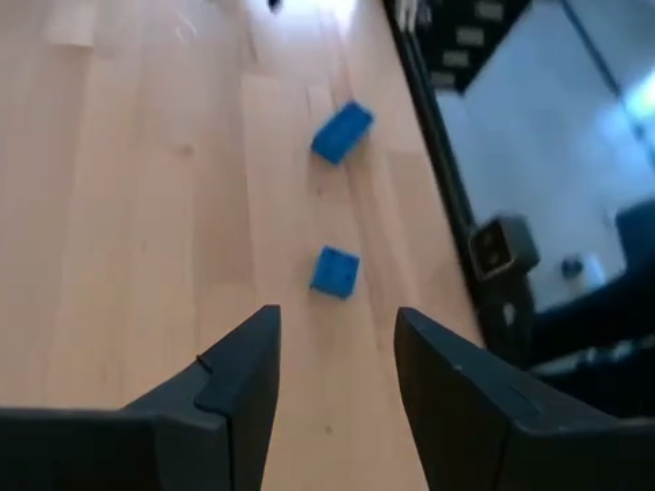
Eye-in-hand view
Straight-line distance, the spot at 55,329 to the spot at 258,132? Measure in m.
0.245 metres

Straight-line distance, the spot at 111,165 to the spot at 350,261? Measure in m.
0.216 metres

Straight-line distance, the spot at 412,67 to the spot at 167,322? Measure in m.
0.403 metres

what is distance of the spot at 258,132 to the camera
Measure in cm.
42.3 centimetres

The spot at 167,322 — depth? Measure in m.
0.315 metres

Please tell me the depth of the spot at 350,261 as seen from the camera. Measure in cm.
36.2 centimetres

